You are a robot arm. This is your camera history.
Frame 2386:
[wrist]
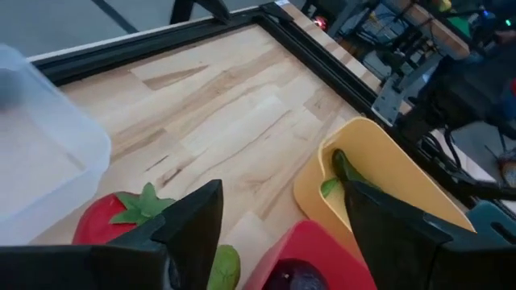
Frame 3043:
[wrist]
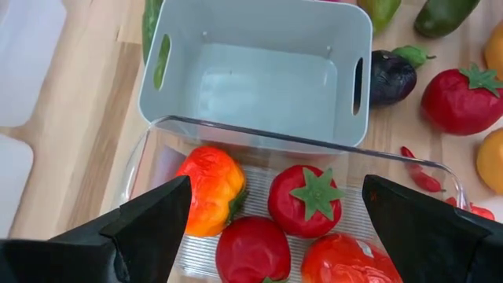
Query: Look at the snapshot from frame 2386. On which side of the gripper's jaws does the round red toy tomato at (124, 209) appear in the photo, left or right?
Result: left
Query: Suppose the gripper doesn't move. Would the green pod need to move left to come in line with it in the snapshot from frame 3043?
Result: yes
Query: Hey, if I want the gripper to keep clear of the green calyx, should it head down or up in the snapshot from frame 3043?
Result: up
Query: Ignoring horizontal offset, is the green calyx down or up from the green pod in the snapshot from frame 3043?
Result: down
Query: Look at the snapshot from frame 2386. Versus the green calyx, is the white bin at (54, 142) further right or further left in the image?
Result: left
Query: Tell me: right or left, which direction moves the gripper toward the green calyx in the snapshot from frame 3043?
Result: right
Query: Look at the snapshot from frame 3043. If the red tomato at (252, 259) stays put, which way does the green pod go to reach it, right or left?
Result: left
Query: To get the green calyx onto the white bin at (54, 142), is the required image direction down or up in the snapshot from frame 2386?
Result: up
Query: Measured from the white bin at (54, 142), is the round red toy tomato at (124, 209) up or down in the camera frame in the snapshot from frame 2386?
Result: down
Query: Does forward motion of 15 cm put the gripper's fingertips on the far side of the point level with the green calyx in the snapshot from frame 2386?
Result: yes
